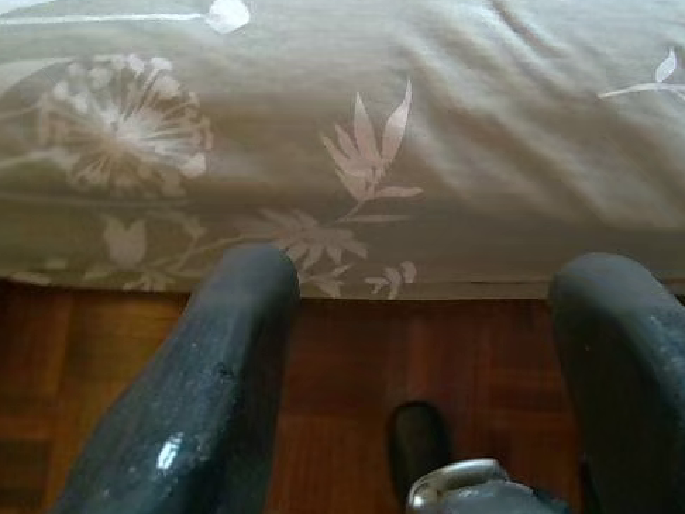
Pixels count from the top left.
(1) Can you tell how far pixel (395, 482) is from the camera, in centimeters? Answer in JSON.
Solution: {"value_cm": 64.1}
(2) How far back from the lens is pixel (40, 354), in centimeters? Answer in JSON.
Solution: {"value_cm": 71.8}
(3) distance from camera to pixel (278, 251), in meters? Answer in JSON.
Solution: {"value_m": 0.101}
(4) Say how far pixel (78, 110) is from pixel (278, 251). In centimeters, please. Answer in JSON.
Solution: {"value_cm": 24.7}
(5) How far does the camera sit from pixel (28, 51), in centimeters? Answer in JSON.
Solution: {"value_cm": 30.2}
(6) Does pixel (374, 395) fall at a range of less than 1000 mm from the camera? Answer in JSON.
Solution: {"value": true}
